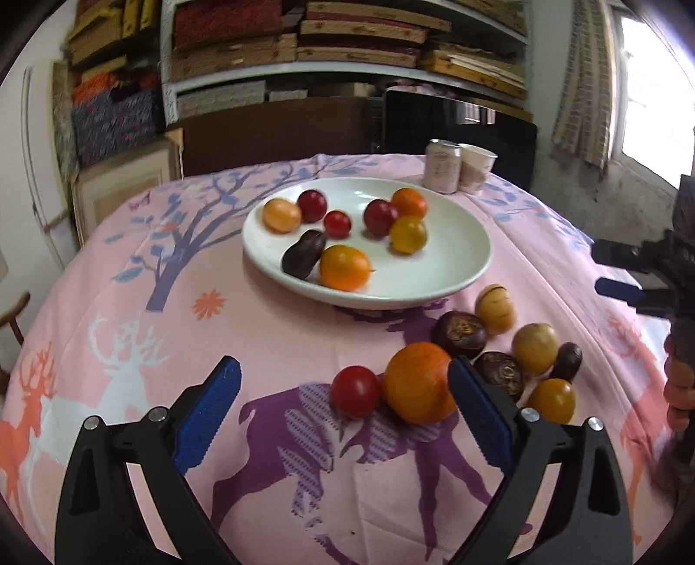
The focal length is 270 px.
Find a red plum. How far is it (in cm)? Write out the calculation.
Position in the image: (356, 391)
Edge pixels: (329, 392), (382, 392)
Size in the image = 382 - 329 = 53 px
Real size ≈ 2.9 cm
Distance from the camera = focal length * real size / size in the image = 270 * 2.9 / 53 = 14.8 cm
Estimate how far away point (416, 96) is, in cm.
89.2
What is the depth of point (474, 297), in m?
0.225
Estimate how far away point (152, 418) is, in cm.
6.1
